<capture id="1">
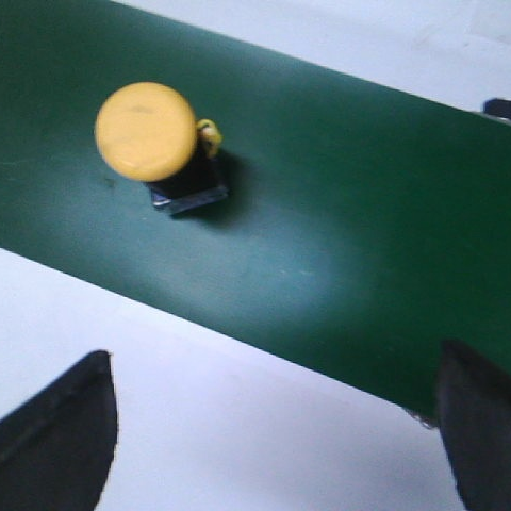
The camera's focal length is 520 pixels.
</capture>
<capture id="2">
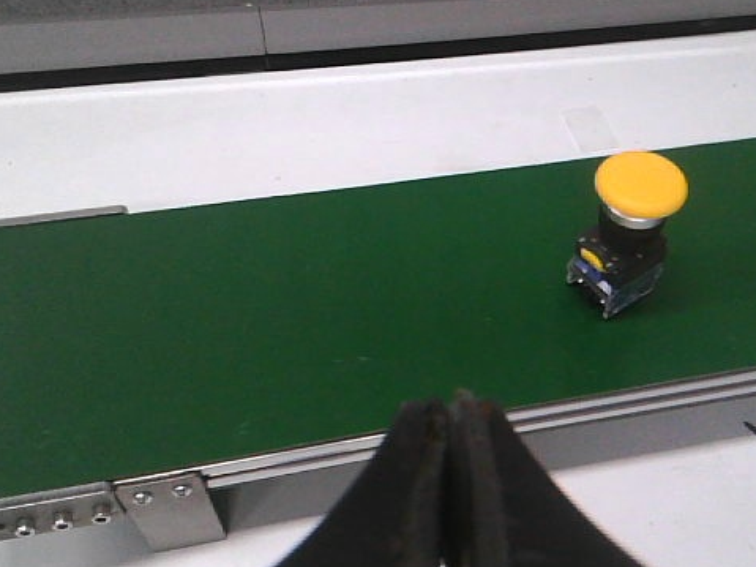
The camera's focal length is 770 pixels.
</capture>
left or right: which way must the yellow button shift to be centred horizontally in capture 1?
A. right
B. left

A

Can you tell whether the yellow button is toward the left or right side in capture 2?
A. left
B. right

B

